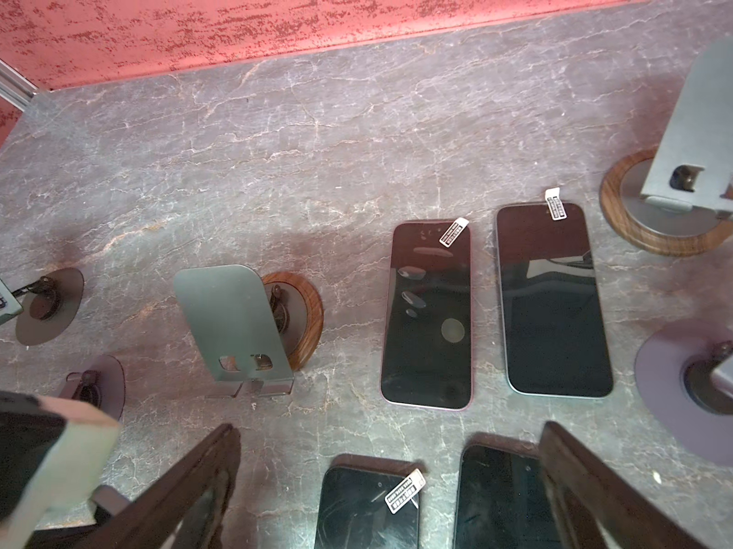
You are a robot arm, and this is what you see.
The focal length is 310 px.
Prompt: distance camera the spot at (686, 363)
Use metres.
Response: In camera coordinates, the spot at (686, 363) has a depth of 0.205 metres.

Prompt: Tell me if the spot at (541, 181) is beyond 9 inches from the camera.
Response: yes

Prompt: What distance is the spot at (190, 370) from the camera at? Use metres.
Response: The spot at (190, 370) has a depth from the camera of 0.299 metres.

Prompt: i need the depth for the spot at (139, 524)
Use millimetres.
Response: The estimated depth of the spot at (139, 524) from the camera is 65 millimetres.

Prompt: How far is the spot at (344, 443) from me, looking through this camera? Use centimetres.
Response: The spot at (344, 443) has a depth from the camera of 24.5 centimetres.

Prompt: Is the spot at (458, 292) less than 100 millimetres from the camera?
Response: no

